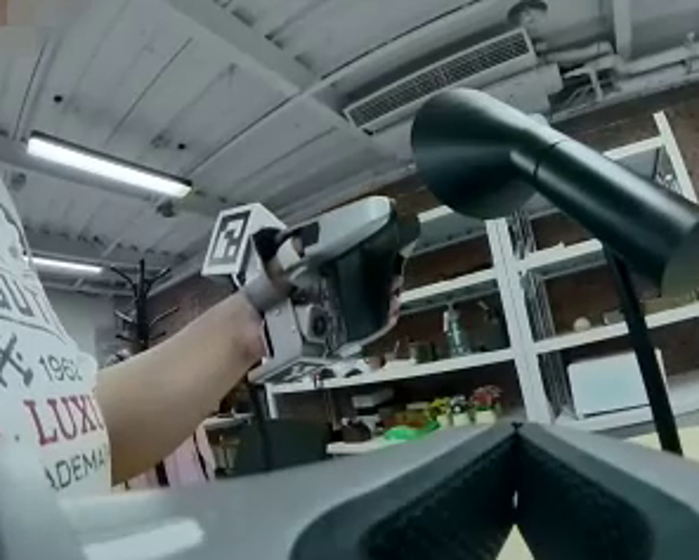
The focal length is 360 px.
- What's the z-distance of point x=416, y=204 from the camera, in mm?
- around 2834 mm
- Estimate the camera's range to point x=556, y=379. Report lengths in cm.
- around 176.7 cm
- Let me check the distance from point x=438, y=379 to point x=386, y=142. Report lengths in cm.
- around 175.1 cm
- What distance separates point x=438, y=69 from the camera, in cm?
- around 187.2 cm
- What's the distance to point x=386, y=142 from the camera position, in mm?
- around 2495 mm
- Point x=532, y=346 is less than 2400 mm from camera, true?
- yes
